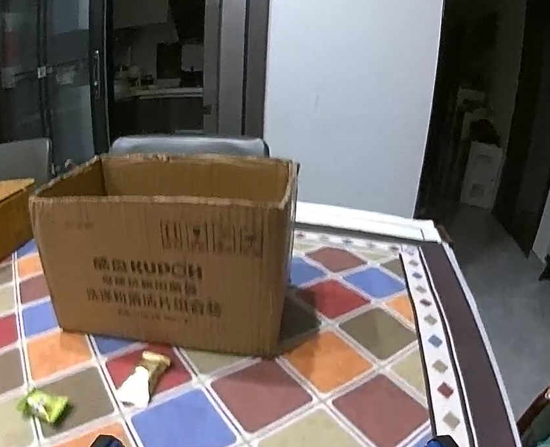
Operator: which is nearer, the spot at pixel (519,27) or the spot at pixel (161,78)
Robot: spot at pixel (519,27)
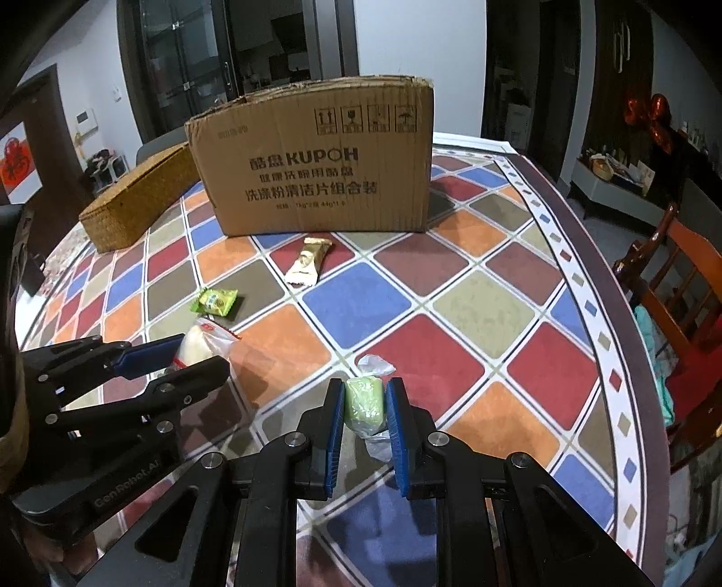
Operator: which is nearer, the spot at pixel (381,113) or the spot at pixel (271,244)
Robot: spot at pixel (381,113)
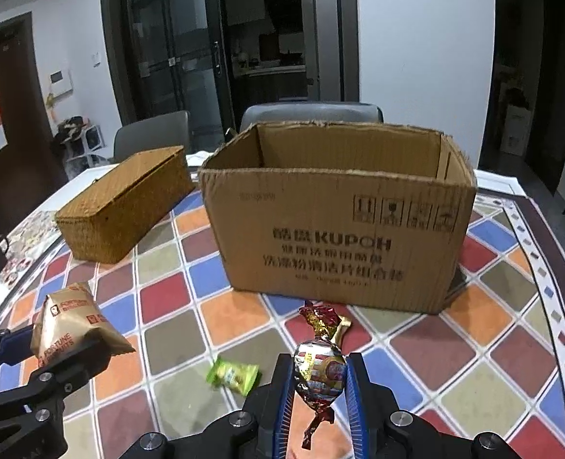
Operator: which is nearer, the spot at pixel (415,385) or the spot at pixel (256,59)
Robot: spot at pixel (415,385)
